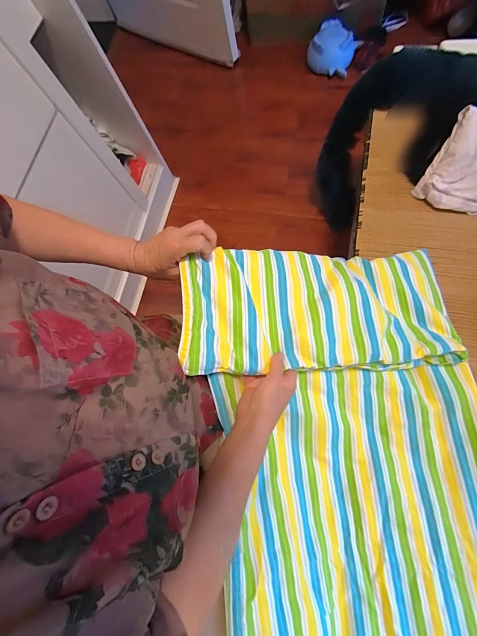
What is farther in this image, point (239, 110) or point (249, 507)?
point (239, 110)

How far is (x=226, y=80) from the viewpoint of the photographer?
1337 mm

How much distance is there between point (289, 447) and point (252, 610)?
0.693 ft

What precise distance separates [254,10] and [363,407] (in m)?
1.71

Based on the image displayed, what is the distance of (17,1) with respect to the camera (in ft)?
1.97

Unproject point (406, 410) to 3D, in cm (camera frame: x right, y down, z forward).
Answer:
(30.3, 16.2, 51.4)

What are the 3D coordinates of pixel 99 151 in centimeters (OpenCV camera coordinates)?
(-41.5, -51.0, 86.9)

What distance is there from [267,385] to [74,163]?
0.87 meters

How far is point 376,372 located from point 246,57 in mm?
1556

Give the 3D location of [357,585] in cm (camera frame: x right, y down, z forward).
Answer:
(19.3, 42.5, 48.2)

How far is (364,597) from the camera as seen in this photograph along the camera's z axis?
0.48 m

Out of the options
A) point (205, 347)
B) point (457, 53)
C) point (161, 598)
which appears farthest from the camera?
point (457, 53)

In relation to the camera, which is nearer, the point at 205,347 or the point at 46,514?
the point at 46,514

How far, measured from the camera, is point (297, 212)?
1.10m

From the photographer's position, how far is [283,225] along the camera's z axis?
43.68 inches

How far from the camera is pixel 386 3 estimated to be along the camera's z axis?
3.730 ft

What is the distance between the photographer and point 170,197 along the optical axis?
122.4cm

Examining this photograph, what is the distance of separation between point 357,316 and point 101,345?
1.277 ft

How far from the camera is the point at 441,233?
591 millimetres

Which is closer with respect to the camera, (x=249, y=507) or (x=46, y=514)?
(x=46, y=514)

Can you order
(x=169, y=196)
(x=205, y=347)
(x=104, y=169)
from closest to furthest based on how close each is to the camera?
(x=205, y=347) → (x=104, y=169) → (x=169, y=196)

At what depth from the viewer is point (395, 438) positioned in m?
0.52

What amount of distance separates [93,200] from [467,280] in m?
1.06
